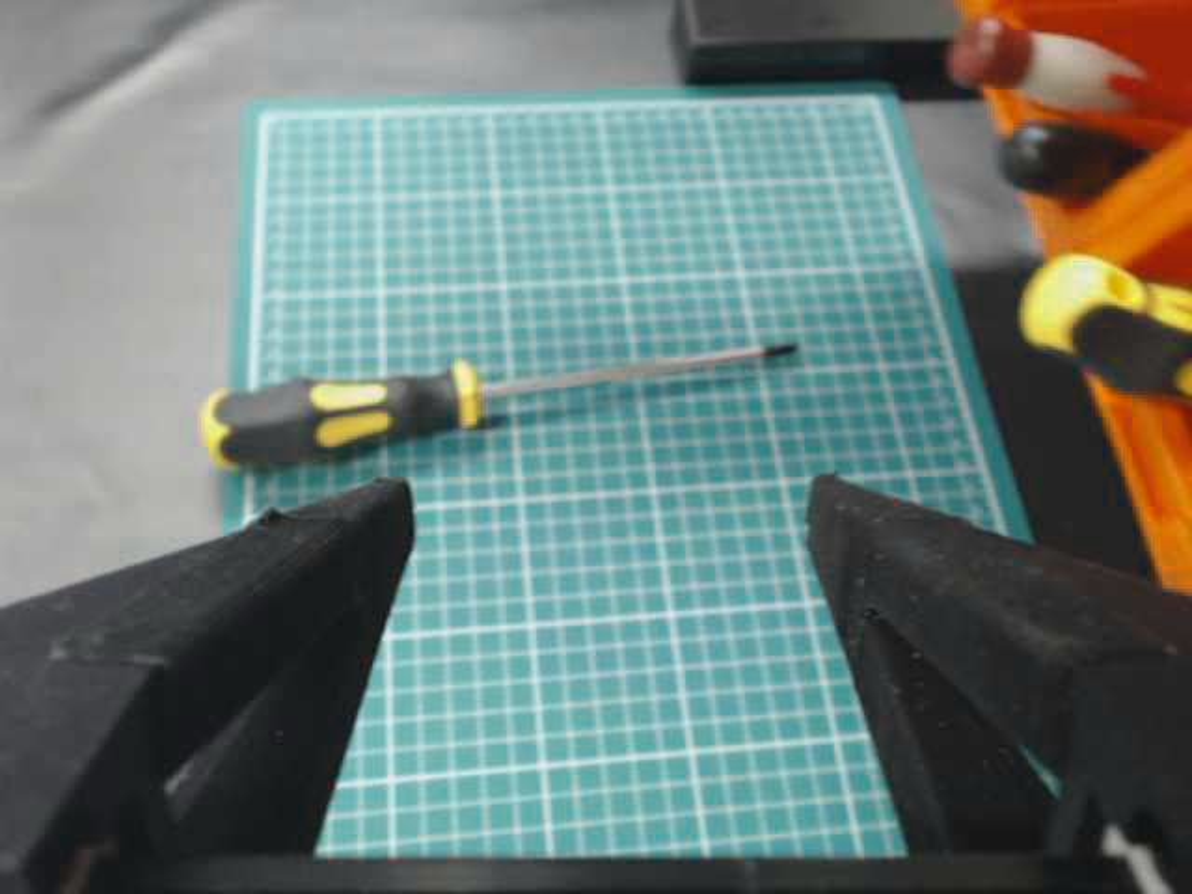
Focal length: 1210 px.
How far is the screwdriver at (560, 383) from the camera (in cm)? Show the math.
Actual span ≈ 21.9 cm
Edges: (205, 436), (795, 349)
Apparent span = √((795 − 205)² + (436 − 349)²) = 596 px
Depth = focal length × actual span / apparent span = 1210 × 21.9 / 596 = 44.5 cm
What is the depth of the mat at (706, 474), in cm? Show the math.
Actual span ≈ 26.5 cm
Edges: (284, 474), (1010, 474)
Apparent span = 1010 − 284 = 726 px
Depth = focal length × actual span / apparent span = 1210 × 26.5 / 726 = 44.2 cm
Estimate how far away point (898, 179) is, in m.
0.52
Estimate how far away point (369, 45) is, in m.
0.53
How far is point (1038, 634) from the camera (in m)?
0.10
